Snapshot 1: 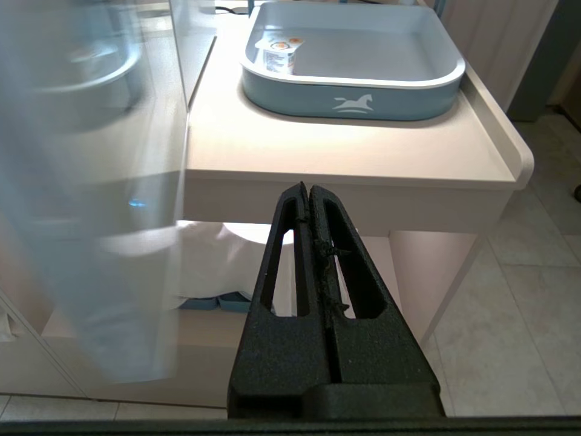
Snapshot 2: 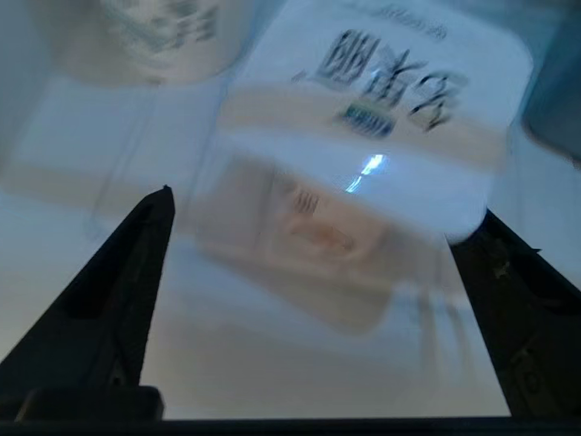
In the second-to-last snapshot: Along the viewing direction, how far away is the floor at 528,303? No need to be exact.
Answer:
5 feet
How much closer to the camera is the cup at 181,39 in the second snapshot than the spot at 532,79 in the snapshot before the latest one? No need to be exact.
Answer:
6 feet
